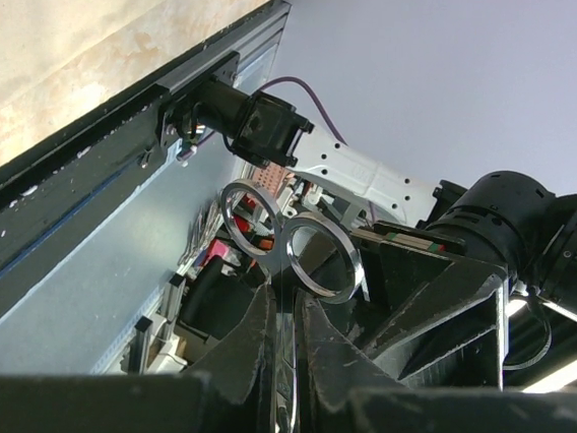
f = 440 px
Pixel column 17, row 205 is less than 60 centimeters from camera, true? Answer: yes
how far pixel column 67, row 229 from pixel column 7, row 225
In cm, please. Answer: 8.3 centimeters
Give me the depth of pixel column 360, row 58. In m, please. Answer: Roughly 0.805 meters from the viewpoint.
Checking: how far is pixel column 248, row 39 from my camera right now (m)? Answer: 0.672 meters or so.
